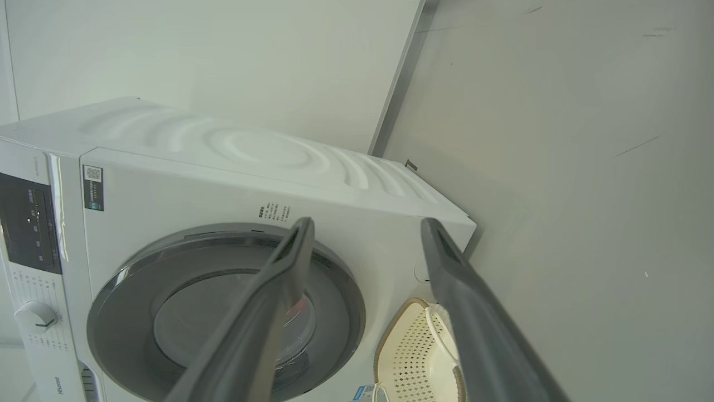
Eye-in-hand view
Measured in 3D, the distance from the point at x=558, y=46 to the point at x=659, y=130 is 246 millimeters.
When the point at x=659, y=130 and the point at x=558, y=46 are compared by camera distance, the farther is the point at x=558, y=46.
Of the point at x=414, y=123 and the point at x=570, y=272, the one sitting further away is the point at x=414, y=123.
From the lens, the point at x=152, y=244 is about 387 millimeters away.
